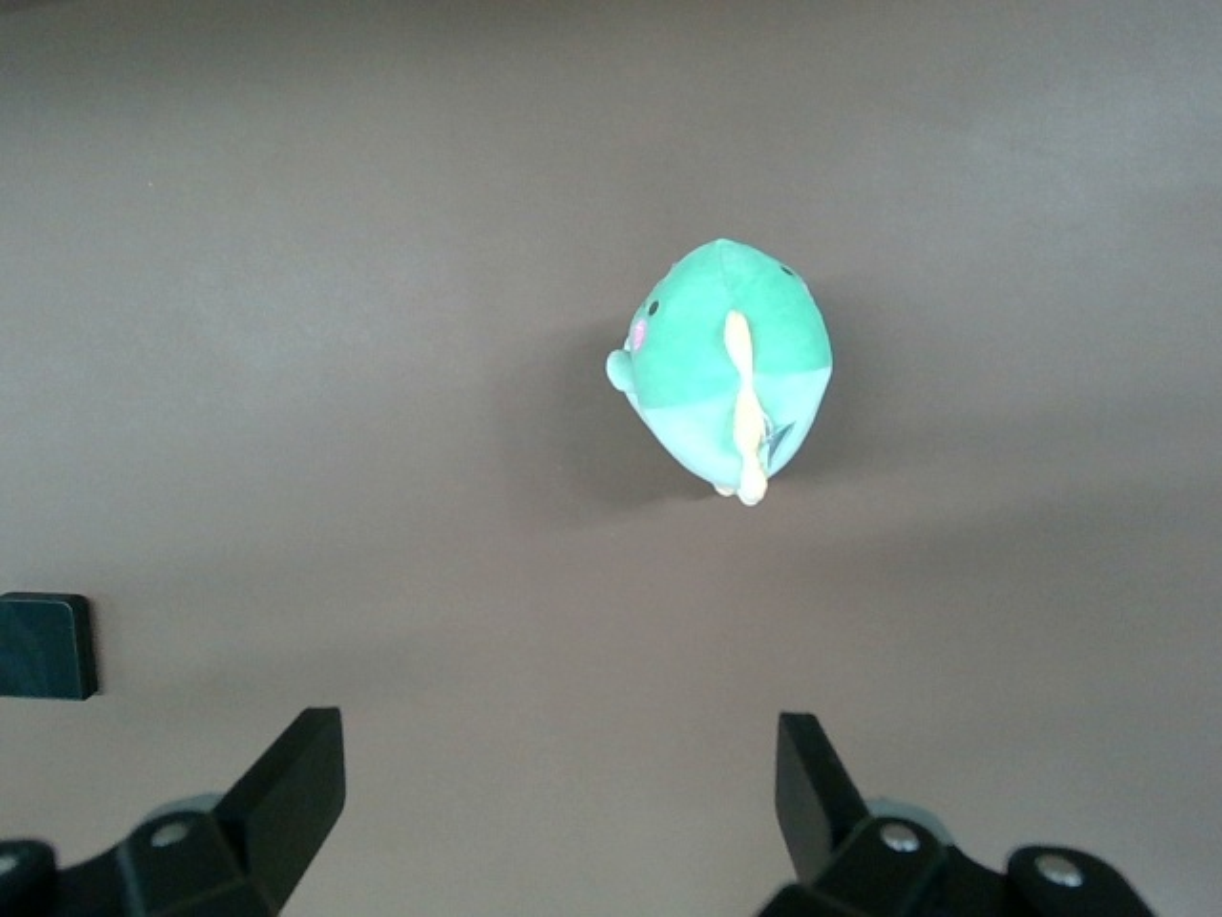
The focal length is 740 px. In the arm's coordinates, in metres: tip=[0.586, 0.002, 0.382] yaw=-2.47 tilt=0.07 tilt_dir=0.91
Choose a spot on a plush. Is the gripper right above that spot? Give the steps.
Plush: pixel (722, 362)
Spot straight below the gripper: (629, 474)
Gap right in the picture ≈ 0.051 m
Gap up in the picture ≈ 0.081 m
Picture right, in the arm's axes = (cos(yaw), sin(yaw)) = (cos(-2.47), sin(-2.47)) = (-0.783, -0.622)
Picture up, in the arm's axes = (-sin(yaw), cos(yaw)) = (0.622, -0.783)
Move = gap right * picture right + gap up * picture up = 0.051 * (-0.783, -0.622) + 0.081 * (0.622, -0.783) = (0.010, -0.095) m
Target = tip + move = (0.586, 0.002) + (0.010, -0.095) = (0.596, -0.093) m
Length of the move = sqrt(0.010^2 + (-0.095)^2) = 0.096 m
Lined up (within 0.02 m)? 0.096 >= 0.02, so no
